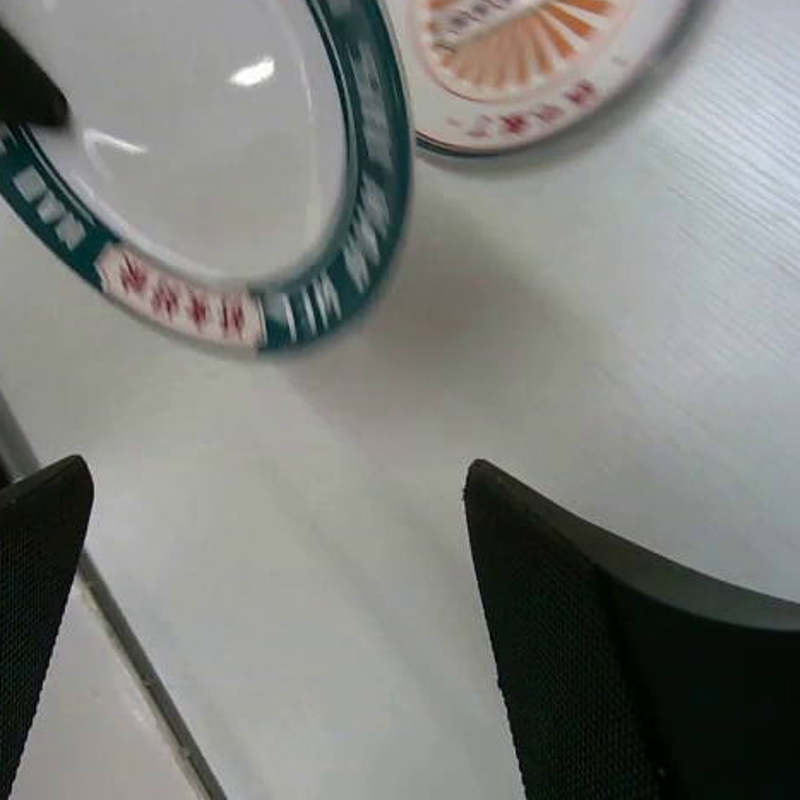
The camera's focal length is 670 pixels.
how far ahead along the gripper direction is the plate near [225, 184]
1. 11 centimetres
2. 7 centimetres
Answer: 1
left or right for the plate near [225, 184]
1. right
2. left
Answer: 2
